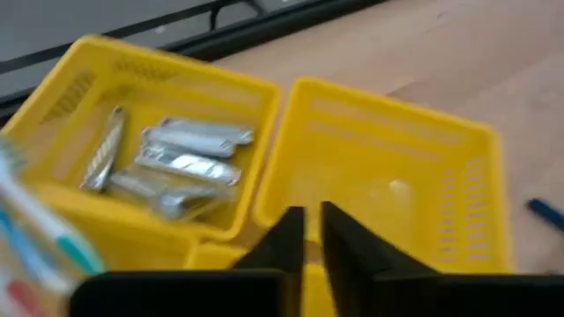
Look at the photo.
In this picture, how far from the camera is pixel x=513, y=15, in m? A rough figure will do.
Roughly 0.36 m

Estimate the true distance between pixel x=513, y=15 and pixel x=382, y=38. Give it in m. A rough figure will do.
Roughly 0.19 m

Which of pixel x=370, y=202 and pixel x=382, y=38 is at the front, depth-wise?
Pixel x=370, y=202

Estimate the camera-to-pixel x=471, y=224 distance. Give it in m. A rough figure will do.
Roughly 0.19 m

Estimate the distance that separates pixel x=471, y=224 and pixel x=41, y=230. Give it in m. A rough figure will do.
Roughly 0.26 m

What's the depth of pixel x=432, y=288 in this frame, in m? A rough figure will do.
Roughly 0.04 m

